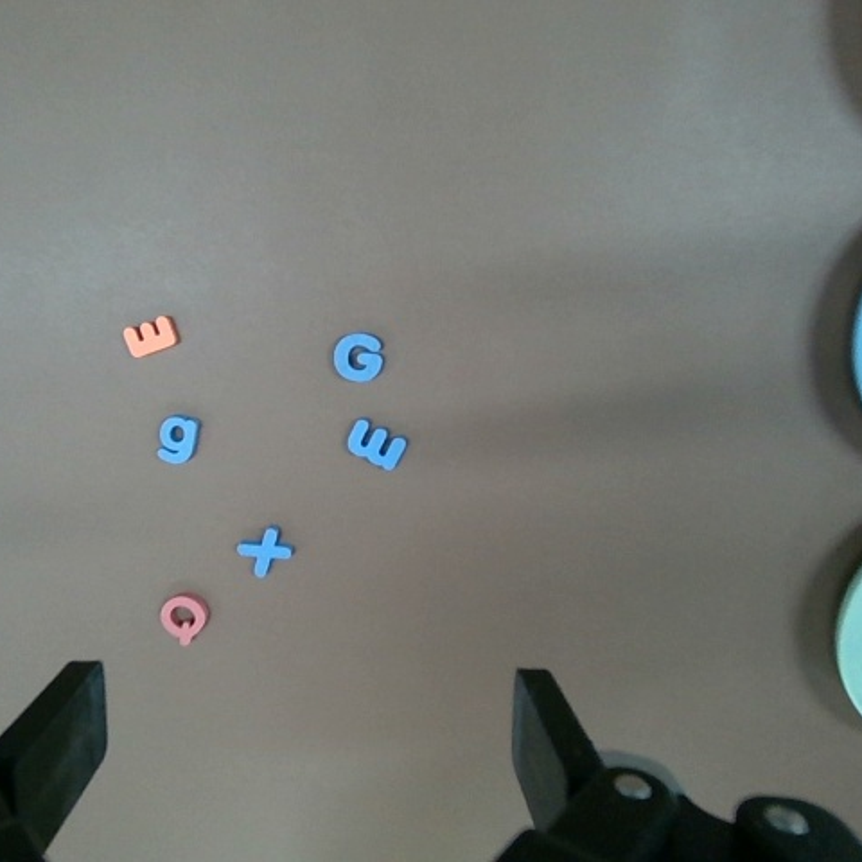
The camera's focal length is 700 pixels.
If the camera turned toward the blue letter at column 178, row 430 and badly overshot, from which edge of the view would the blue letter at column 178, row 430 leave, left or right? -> Right
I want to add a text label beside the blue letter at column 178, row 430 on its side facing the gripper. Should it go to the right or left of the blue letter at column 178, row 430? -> Right
